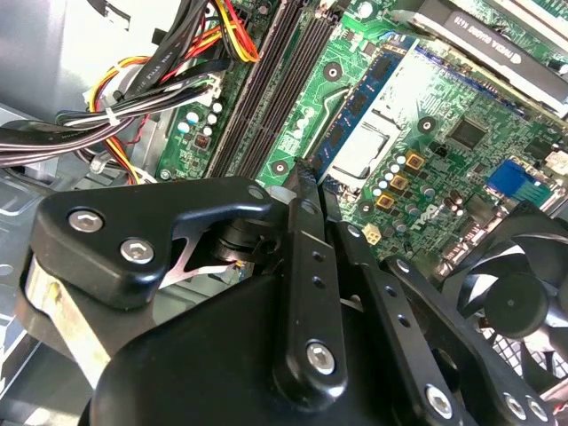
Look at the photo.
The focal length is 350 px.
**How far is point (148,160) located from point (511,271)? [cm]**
25 centimeters

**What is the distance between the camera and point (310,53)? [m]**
0.21 meters

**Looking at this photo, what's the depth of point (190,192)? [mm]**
98 millimeters

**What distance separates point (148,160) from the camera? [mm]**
259 millimeters

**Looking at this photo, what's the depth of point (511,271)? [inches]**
8 inches

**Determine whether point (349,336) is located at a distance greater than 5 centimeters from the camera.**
Yes

